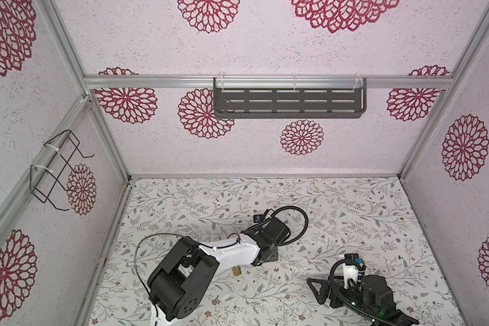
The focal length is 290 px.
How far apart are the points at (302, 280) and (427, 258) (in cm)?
44.2
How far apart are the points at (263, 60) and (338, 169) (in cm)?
57.3
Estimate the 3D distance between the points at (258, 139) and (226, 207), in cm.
29.1
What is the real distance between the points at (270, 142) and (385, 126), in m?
0.441
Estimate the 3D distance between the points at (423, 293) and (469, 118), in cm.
56.4
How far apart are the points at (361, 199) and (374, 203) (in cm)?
4.8
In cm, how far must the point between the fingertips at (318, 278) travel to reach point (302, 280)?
9.2
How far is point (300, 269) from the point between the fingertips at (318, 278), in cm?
10.7
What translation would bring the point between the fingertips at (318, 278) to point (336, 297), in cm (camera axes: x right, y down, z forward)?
2.2, 2.3, -10.4
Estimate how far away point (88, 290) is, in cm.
96.8
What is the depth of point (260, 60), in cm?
91.5
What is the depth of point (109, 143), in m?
1.117
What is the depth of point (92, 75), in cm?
93.6
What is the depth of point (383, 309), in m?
0.666
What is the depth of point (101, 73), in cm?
93.8
